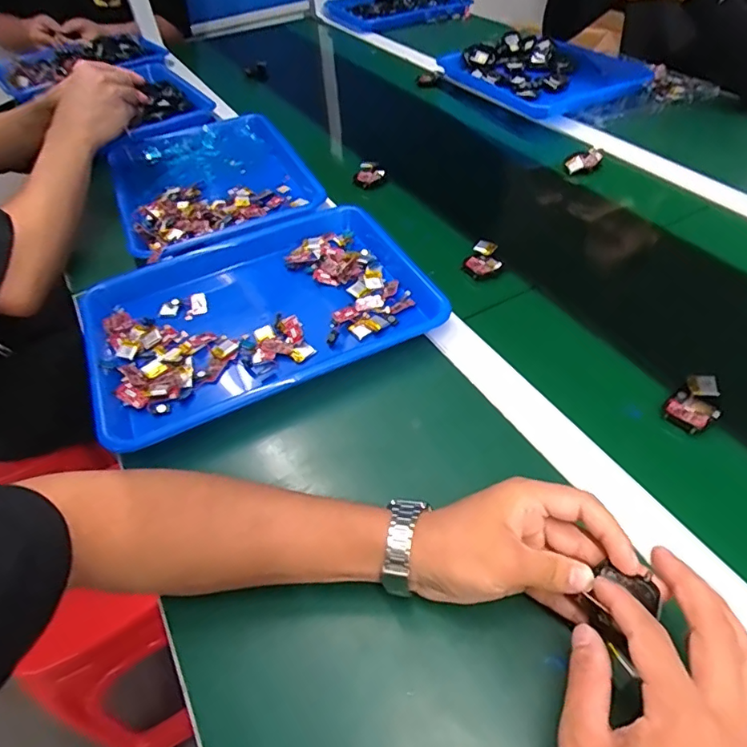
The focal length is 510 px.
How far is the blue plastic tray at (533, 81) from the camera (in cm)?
93.9
